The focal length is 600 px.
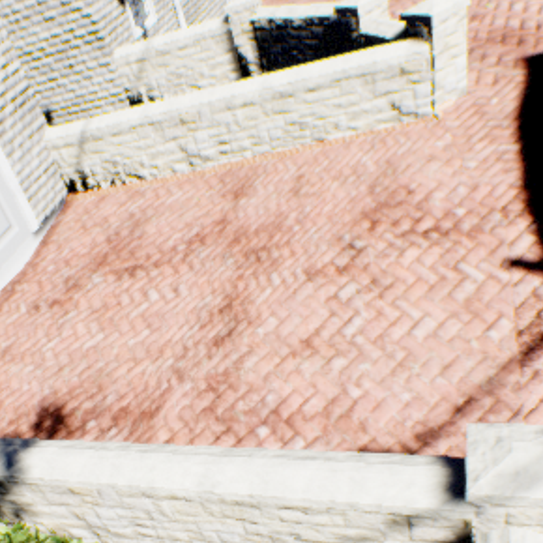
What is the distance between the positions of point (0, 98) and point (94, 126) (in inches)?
46.1

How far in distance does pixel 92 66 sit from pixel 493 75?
6059 millimetres

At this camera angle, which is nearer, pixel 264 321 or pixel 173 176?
pixel 264 321

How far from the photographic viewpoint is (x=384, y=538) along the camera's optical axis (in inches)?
131

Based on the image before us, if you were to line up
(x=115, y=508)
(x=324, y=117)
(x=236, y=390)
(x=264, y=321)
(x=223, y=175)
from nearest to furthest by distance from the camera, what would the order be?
(x=115, y=508) → (x=236, y=390) → (x=264, y=321) → (x=324, y=117) → (x=223, y=175)

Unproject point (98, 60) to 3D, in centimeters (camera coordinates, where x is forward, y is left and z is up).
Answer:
(1024, 285, 329)

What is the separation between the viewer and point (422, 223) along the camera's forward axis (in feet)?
19.9

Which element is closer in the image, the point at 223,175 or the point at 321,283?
the point at 321,283

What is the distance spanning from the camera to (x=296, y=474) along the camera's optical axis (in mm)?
3319

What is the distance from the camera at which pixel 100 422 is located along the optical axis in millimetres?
5048

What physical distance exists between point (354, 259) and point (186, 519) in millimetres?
3043

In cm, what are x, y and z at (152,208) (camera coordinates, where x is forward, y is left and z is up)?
(779, 154, 75)

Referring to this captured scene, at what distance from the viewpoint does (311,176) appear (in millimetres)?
7178

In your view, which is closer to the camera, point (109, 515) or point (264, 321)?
point (109, 515)

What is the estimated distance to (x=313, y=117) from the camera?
7.45 meters

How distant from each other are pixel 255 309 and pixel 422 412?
1786mm

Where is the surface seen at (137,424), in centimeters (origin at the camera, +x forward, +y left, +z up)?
(491, 115, -130)

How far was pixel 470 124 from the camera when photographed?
695 cm

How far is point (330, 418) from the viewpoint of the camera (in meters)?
4.68

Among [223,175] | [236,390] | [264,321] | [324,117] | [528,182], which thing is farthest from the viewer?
[223,175]

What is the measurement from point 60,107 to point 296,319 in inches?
290

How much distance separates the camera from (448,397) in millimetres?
4689

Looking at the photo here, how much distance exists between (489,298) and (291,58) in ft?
17.1
